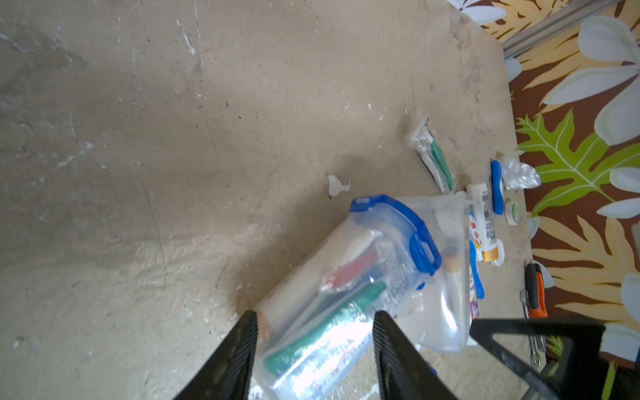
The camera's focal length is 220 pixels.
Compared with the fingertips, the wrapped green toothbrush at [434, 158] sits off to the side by 15.8 cm to the right.
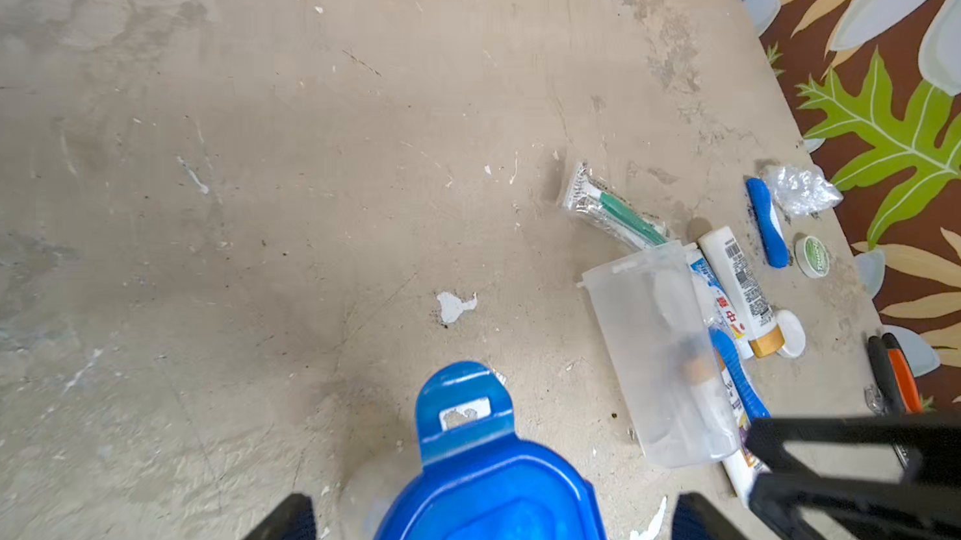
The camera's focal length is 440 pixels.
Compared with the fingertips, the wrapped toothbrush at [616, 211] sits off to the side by 9.8 cm to the right.
